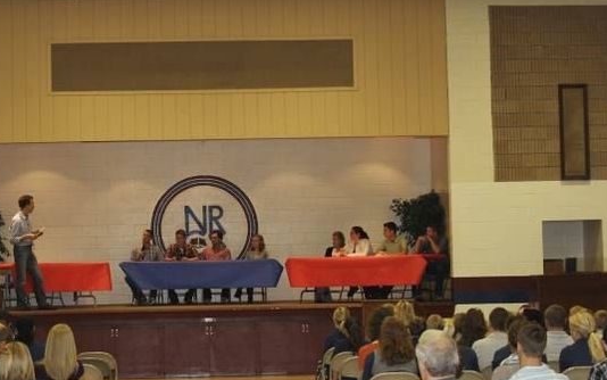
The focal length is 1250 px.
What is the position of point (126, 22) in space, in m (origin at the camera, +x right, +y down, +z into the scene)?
(-2.41, -2.29, 16.88)

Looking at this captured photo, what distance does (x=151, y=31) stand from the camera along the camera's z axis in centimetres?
1690

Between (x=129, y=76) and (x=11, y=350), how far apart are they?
32.0 feet

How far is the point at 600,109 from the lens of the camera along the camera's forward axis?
56.6 ft

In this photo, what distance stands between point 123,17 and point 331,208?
466 cm

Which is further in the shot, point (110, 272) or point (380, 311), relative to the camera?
point (110, 272)

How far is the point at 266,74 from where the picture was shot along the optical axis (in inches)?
672

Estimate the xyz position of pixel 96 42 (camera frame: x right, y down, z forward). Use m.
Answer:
(-2.83, -2.01, 16.88)

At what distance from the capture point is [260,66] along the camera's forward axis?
1707cm

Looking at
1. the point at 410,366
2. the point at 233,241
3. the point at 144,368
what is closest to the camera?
the point at 410,366

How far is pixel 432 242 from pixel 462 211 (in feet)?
1.97

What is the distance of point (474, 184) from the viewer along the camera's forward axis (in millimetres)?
17187

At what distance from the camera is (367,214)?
63.7ft

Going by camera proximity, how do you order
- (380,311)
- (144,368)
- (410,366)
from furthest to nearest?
(144,368) → (380,311) → (410,366)

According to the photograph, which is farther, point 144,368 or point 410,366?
point 144,368

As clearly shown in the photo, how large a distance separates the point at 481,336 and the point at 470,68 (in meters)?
7.50

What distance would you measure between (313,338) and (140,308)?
227cm

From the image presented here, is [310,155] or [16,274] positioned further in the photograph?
[310,155]

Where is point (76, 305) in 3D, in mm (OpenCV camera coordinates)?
(-3265, 1662, 17850)

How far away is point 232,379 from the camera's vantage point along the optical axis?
15.9 meters

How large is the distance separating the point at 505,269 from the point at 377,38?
3597 mm

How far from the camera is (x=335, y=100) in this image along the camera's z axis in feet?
56.2

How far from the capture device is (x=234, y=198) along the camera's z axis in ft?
63.5
